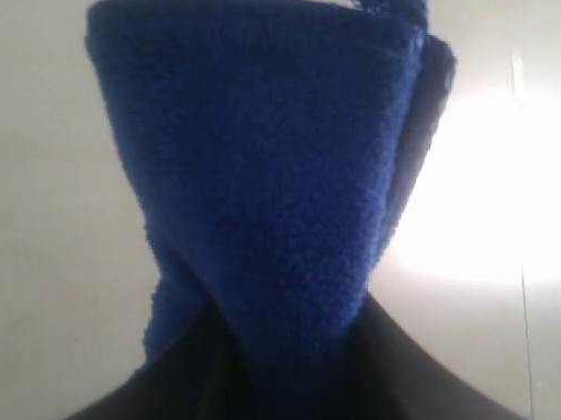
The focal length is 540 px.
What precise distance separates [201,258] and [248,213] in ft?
0.04

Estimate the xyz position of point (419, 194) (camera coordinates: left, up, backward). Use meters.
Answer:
(-0.090, 0.010, -0.346)

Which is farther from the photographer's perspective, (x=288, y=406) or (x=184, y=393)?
(x=288, y=406)

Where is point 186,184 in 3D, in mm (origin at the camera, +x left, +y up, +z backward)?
(16, 4, -90)

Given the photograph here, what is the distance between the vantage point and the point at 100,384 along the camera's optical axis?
0.580 ft

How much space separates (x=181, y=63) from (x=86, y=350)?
122mm

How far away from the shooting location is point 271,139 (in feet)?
0.28

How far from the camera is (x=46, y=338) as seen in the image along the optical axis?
16.5cm

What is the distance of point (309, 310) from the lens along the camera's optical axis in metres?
0.10

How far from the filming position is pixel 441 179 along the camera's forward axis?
370 millimetres

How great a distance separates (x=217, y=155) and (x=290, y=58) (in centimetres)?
1.9

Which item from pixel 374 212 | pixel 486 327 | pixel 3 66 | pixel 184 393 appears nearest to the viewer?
pixel 184 393

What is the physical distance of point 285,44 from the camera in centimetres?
8.3

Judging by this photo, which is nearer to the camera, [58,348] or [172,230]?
[172,230]

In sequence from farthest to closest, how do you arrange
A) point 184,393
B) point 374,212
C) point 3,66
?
1. point 3,66
2. point 374,212
3. point 184,393

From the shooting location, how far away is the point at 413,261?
1.092 ft

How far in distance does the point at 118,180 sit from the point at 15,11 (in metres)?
0.06

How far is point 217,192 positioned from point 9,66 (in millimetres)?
108

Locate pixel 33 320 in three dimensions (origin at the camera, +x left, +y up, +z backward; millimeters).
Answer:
(73, -33, -163)

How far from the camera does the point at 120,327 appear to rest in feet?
0.60

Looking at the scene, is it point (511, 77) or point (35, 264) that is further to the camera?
point (511, 77)

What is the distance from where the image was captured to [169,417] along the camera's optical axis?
0.07 metres

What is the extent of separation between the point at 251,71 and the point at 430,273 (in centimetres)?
29.2
